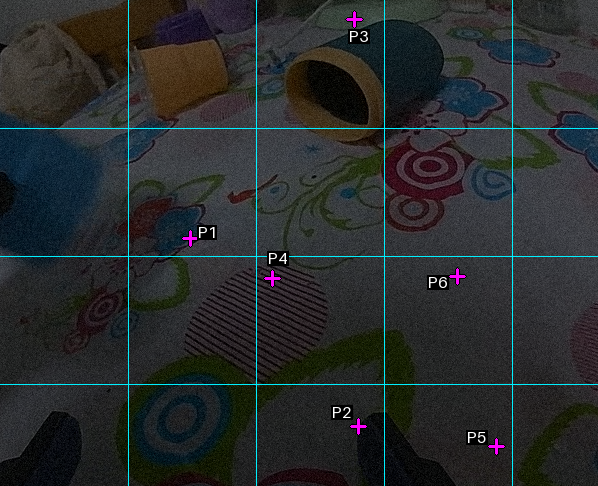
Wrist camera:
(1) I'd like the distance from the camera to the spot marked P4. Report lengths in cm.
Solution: Around 18.0 cm.
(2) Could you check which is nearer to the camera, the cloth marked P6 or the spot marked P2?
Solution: The spot marked P2.
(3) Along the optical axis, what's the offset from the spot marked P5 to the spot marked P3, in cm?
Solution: Around 34.3 cm.
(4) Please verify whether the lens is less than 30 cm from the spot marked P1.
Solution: Yes.
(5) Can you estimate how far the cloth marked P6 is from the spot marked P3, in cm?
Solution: Around 40.7 cm.
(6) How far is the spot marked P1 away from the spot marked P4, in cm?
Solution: Around 6.0 cm.
